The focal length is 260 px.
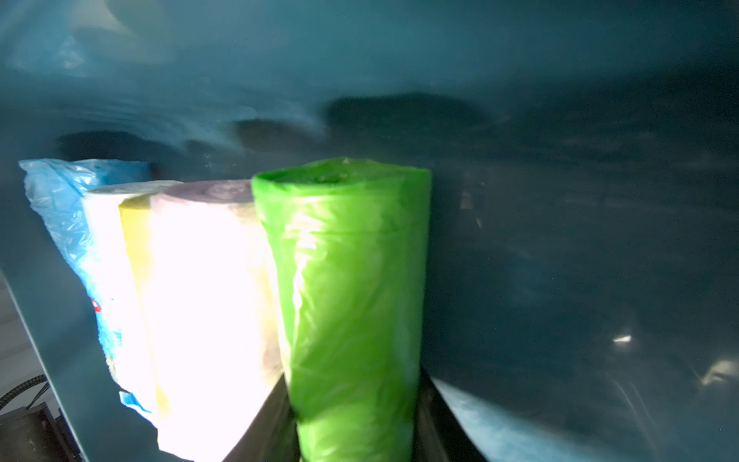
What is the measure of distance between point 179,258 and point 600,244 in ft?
0.39

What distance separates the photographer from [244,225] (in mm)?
75

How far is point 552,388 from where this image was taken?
0.08 m

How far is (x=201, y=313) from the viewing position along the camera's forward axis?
0.09m

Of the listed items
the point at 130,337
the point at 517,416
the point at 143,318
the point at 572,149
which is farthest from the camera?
the point at 130,337

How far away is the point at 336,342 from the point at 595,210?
0.07m

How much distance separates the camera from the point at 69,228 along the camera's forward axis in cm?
14.2

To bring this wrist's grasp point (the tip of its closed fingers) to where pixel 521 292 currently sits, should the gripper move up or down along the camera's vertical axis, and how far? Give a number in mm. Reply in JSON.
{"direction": "up", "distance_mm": 33}

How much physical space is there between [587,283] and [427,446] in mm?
57

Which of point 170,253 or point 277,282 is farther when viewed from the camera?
point 170,253

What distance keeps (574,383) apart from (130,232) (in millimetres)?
166

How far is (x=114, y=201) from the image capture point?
0.394 feet

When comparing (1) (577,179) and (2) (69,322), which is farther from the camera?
(2) (69,322)

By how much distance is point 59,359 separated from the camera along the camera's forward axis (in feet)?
0.55

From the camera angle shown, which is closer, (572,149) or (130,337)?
(572,149)

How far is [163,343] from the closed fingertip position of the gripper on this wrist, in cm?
8.1

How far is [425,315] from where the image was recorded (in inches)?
3.71

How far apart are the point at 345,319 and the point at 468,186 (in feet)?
0.16

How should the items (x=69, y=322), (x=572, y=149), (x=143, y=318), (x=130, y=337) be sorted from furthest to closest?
(x=69, y=322) > (x=130, y=337) > (x=143, y=318) > (x=572, y=149)

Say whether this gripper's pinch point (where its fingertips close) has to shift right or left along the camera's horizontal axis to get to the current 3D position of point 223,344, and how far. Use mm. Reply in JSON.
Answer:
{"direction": "left", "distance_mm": 44}

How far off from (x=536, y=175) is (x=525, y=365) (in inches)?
2.15

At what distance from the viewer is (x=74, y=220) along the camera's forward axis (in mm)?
140

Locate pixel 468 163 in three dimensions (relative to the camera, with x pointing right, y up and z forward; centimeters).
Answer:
(3.1, 1.7, 7.2)

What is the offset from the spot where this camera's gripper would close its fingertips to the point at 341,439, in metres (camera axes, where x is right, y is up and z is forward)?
(-0.005, 0.002, -0.031)

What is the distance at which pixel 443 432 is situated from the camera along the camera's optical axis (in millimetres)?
63

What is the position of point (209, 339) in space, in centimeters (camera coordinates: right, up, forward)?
(-5.0, -3.5, 8.7)

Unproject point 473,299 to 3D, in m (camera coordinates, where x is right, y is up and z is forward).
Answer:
(0.037, -0.022, 0.083)
